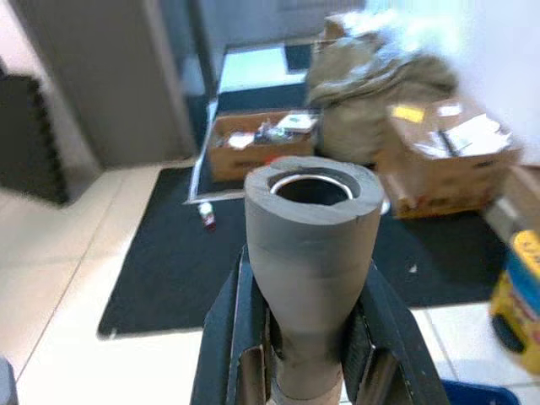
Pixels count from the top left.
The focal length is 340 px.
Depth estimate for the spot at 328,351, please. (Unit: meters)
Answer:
0.079
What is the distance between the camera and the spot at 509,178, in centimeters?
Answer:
88.9
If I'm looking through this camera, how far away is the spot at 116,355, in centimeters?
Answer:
98.0
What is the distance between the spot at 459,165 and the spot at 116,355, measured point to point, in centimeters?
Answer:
116.6
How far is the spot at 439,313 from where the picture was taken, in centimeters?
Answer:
96.9
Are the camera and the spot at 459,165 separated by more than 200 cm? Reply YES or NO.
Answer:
NO.
